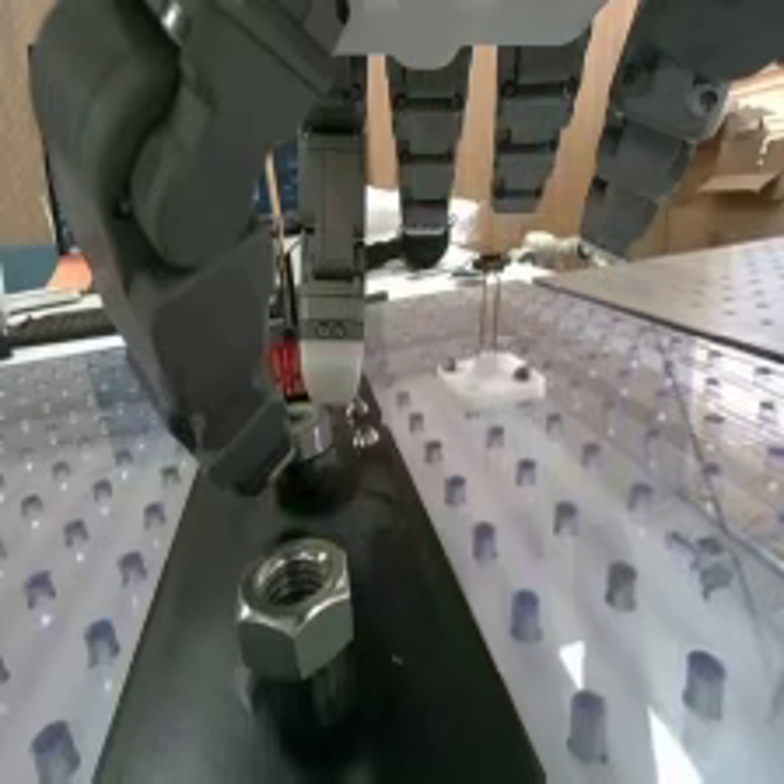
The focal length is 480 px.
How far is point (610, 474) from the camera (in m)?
0.151
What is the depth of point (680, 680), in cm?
8.9
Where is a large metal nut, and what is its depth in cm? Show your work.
Pixel: (295, 617)
Endpoints: (239, 610), (351, 610)
Apparent size = 351 - 239 = 112 px
Physical size ~ 1.8 cm
Distance = focal length * physical size / apparent size = 480 * 1.8 / 112 = 7.7 cm
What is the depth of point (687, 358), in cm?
22.7
